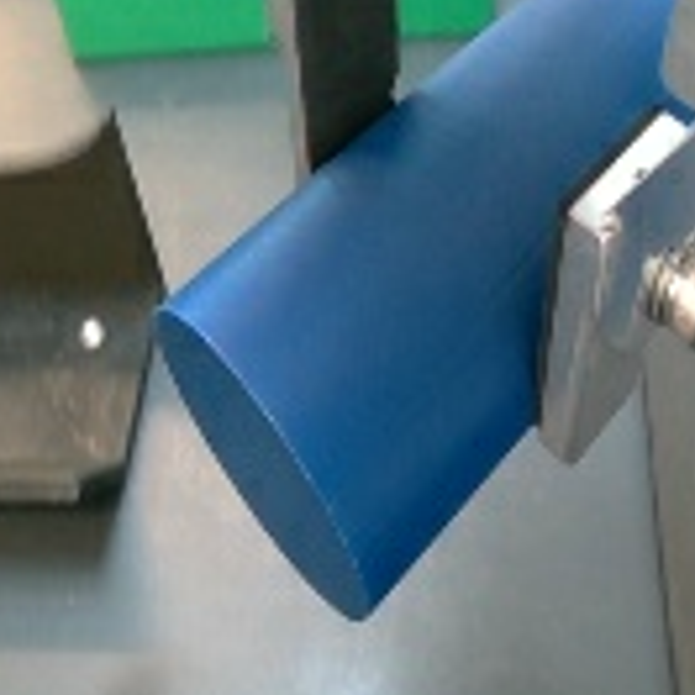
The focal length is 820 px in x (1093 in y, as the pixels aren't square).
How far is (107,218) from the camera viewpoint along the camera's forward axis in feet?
1.14

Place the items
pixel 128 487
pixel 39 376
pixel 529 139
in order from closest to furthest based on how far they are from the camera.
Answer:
1. pixel 529 139
2. pixel 128 487
3. pixel 39 376

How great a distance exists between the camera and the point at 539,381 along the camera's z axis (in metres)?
0.13

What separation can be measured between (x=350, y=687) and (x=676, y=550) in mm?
119

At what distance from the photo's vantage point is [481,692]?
0.888 feet

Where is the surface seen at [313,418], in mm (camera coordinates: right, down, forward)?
(-4, 7, 110)

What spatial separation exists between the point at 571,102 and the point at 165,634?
0.22 metres

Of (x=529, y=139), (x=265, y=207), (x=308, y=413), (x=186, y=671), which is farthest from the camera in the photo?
(x=265, y=207)

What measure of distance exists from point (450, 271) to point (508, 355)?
0.01 m

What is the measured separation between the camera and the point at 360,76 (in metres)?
0.14

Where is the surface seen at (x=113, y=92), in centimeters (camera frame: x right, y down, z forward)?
(-12.3, -10.1, 45.5)

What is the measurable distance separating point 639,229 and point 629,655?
201 mm

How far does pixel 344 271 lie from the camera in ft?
0.39

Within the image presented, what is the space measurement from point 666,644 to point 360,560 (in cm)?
20.0

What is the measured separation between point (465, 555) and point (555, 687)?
49 mm

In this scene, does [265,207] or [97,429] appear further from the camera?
[265,207]

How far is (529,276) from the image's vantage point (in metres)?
0.12

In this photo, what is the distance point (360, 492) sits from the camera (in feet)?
0.36

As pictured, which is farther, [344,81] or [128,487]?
[128,487]

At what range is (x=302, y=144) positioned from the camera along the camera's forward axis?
144 mm

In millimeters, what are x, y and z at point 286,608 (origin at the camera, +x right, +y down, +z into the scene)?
(-22, 71, 295)

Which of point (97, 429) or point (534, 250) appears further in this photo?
point (97, 429)

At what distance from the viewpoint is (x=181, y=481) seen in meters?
0.33
